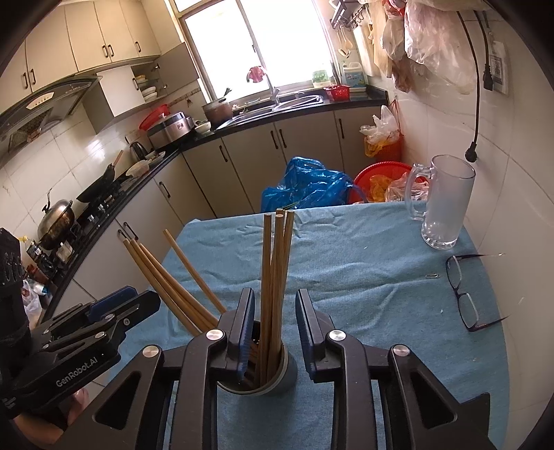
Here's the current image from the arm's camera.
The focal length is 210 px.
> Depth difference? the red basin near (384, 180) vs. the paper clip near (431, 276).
Depth difference is 44.9cm.
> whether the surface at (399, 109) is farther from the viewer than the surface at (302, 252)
Yes.
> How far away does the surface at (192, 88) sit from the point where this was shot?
Somewhere near 142.9cm.
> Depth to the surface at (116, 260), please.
85.1cm, roughly.
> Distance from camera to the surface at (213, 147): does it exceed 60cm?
Yes.
